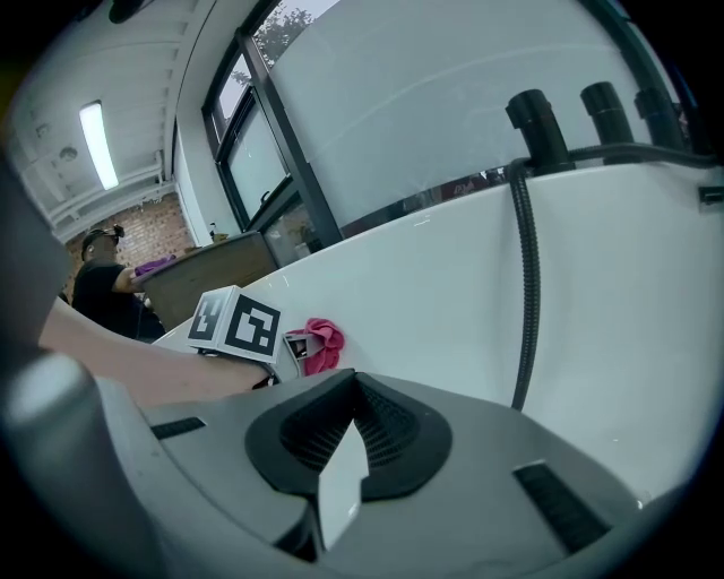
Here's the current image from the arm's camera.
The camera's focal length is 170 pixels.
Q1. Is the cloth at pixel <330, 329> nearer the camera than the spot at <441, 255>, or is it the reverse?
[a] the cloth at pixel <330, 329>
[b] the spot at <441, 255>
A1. [b]

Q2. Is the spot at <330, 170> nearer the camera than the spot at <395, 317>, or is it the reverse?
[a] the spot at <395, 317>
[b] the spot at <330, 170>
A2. [a]

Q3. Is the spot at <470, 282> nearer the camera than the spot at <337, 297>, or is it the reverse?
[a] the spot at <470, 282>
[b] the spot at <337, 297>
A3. [a]

